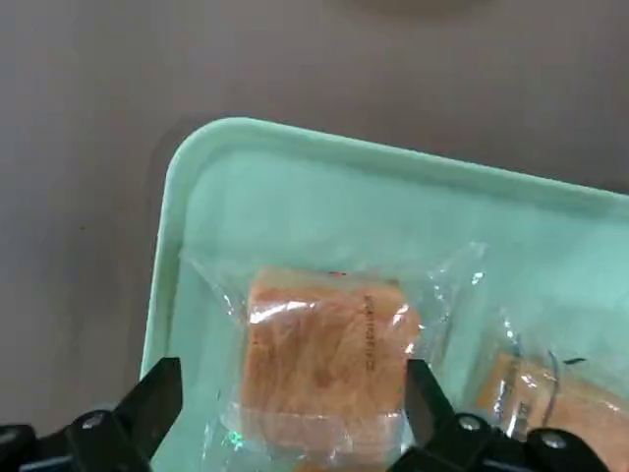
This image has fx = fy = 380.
gap between jaw tips and the green tray at (262, 191)?

0.083 metres.

